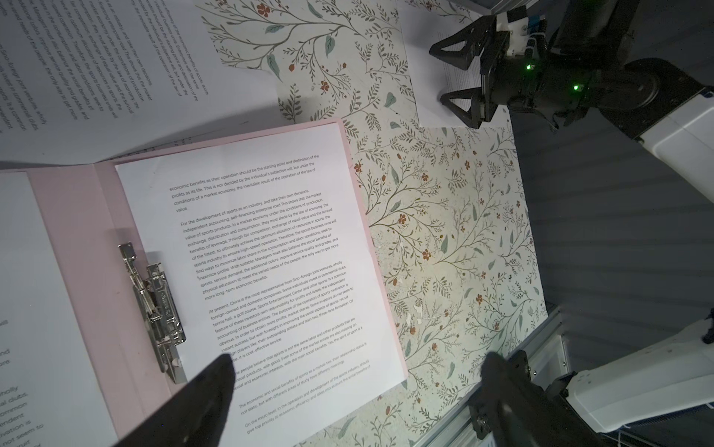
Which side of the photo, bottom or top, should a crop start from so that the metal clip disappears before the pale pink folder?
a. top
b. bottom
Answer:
b
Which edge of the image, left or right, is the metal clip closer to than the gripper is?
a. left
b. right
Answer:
a
